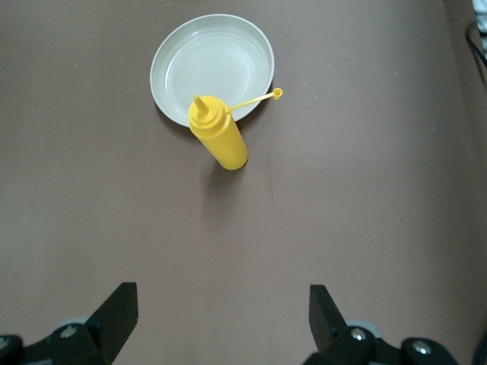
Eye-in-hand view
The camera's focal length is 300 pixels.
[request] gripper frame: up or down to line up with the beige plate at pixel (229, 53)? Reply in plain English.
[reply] Go up.
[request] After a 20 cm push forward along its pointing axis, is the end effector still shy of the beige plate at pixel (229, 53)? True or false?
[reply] true
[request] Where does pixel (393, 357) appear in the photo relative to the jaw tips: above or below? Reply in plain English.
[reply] Pixel (393, 357) appears below the jaw tips in the photo.
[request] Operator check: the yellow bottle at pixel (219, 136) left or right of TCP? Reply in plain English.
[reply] Left, that's it.
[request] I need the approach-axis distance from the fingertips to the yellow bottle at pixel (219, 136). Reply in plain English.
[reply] I'd say 16.0 cm.
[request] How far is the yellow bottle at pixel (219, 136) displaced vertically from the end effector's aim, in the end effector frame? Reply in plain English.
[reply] About 9.2 cm up.
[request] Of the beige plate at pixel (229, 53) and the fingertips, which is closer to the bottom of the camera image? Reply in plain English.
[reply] The fingertips are nearer the bottom of the camera image than the beige plate at pixel (229, 53).
